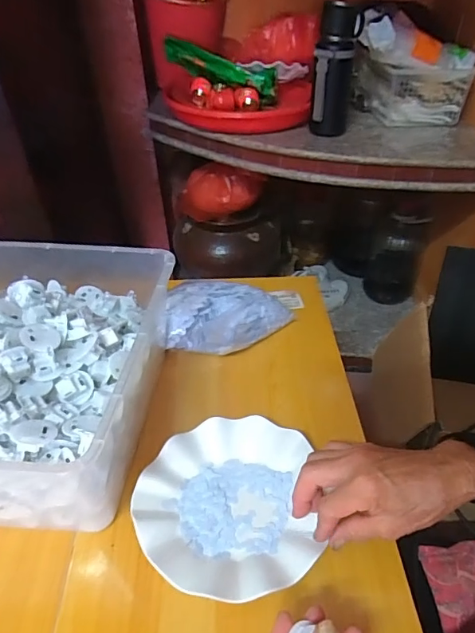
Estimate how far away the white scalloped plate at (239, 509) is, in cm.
43.5
